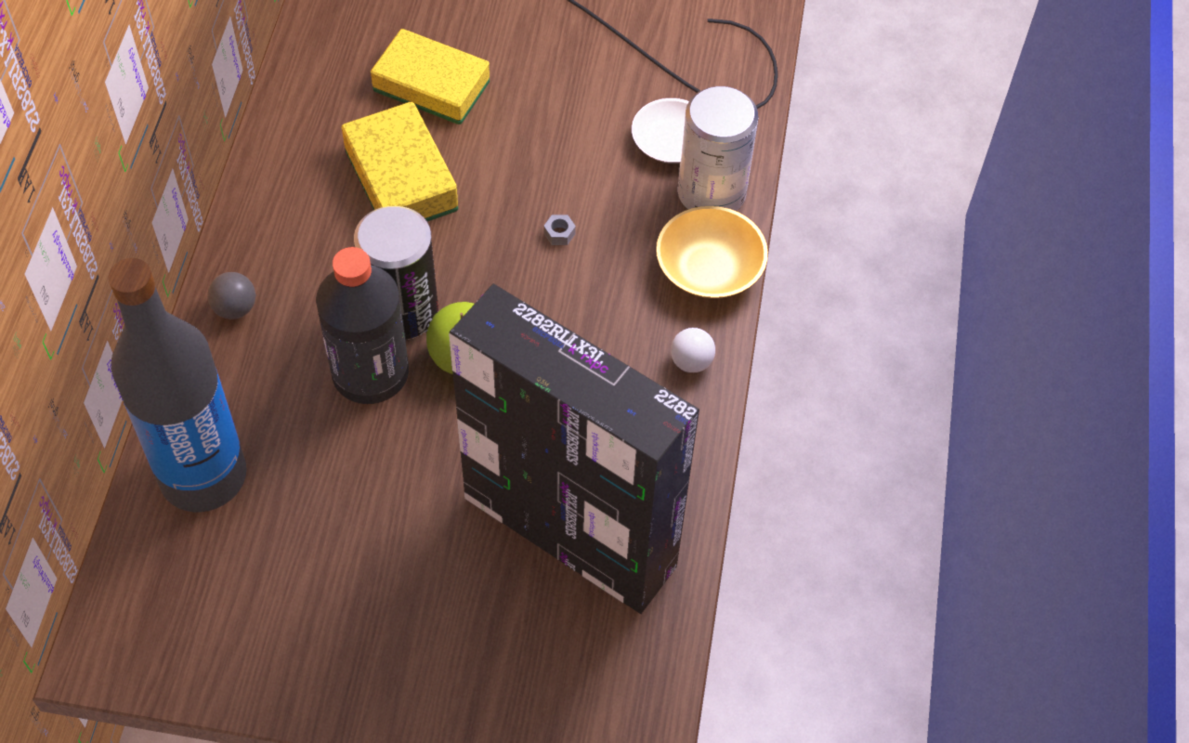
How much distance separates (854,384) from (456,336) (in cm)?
134.1

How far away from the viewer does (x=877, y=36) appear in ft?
9.399

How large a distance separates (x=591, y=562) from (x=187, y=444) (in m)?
0.339

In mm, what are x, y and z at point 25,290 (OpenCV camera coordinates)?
(-558, -80, 1697)

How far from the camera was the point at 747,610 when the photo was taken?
2324 mm

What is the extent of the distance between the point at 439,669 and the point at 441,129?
0.562m

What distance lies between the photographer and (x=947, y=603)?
2248 mm

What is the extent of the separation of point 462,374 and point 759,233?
415mm

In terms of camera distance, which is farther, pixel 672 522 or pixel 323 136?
pixel 323 136

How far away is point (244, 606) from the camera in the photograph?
4.703 feet

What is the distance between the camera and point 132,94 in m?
1.901

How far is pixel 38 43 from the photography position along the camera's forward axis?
1637 millimetres

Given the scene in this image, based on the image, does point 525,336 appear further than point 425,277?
No

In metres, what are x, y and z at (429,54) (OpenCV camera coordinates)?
(-0.163, -0.313, 1.711)

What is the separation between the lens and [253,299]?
1563 mm

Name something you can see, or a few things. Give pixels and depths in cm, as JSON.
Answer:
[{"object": "bottle", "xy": [362, 329], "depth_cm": 143.5}]

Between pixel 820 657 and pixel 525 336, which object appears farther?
pixel 820 657

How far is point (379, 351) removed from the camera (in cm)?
147.0
